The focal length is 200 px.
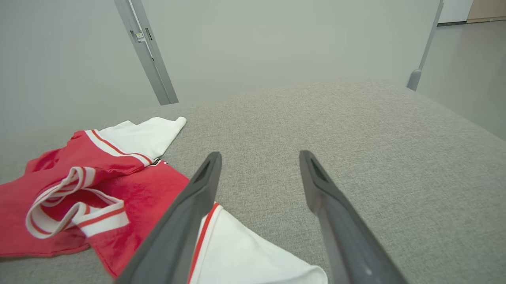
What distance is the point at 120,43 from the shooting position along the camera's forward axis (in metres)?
0.625

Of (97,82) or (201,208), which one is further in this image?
(97,82)

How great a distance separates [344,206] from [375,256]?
0.019 meters

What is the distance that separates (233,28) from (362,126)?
0.540 metres

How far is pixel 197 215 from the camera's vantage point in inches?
2.97

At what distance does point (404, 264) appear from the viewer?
0.147 m

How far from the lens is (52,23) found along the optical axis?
0.569 metres

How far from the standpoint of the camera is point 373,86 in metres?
0.396

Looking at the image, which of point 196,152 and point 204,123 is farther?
point 204,123

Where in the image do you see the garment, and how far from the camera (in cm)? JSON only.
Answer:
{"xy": [98, 185], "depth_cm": 19.8}

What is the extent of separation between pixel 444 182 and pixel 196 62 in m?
0.705

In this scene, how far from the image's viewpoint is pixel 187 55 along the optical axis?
666 millimetres

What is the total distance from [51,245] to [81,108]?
76.2 centimetres

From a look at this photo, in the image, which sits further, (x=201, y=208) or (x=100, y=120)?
(x=100, y=120)

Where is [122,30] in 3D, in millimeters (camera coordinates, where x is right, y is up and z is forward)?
(-415, 355, 606)

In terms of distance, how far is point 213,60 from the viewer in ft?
2.243

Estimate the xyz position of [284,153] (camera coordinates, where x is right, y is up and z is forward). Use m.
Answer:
(0.041, -0.015, 0.251)

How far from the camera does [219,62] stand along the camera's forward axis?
0.687m
